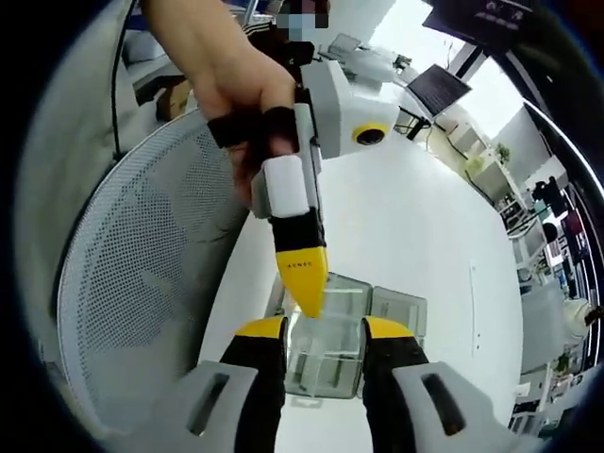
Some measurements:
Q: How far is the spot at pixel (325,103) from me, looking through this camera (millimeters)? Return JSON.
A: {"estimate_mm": 101}
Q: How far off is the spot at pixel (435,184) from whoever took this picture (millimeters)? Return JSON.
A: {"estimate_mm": 576}
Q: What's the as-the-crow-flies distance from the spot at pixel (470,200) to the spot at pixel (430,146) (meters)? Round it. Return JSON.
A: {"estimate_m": 2.63}
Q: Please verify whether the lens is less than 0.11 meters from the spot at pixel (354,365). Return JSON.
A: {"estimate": false}
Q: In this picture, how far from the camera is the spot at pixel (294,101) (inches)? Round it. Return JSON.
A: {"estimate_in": 4}
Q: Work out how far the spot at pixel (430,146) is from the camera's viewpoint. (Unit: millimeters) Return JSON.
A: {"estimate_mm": 2660}
